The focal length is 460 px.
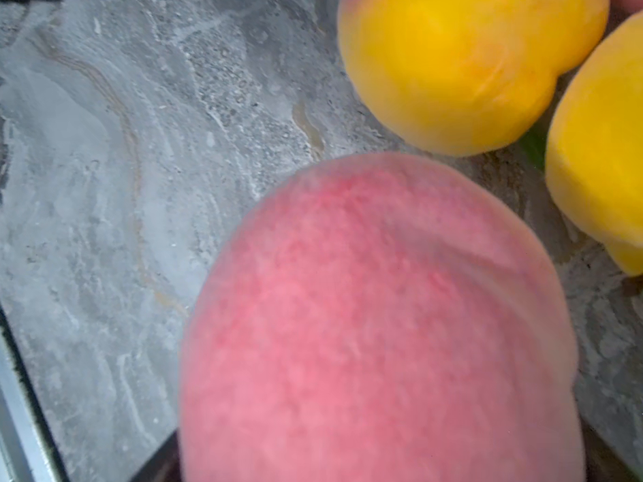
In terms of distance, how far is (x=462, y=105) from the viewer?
0.118 meters

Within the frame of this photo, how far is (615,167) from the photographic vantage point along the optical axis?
96mm

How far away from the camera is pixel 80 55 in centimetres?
26.0

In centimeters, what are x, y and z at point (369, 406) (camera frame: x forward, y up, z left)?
(6.5, -2.0, -0.7)

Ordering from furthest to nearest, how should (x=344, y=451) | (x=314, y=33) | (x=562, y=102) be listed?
(x=314, y=33) → (x=562, y=102) → (x=344, y=451)

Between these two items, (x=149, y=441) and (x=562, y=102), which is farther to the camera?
(x=149, y=441)

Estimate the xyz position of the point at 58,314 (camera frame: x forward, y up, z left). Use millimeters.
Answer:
(237, -29, 119)

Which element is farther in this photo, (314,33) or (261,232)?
(314,33)

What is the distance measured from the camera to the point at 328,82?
19.7 centimetres

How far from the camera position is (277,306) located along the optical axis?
0.242ft

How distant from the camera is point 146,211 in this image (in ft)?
0.740

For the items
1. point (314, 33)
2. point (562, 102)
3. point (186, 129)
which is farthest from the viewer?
point (186, 129)

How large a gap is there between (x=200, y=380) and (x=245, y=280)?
0.050 feet

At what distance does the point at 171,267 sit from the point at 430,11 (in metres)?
0.154

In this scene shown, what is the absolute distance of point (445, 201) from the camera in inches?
3.00

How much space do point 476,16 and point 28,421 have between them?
0.791 ft

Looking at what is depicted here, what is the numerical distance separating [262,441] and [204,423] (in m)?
0.011

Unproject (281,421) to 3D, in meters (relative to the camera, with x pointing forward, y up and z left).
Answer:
(0.068, -0.023, 0.005)

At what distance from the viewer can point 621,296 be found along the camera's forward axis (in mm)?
142

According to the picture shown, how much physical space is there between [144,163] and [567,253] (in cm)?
19.1

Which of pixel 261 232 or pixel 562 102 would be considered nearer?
pixel 261 232

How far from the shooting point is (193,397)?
0.255 ft

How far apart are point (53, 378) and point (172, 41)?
0.511 feet
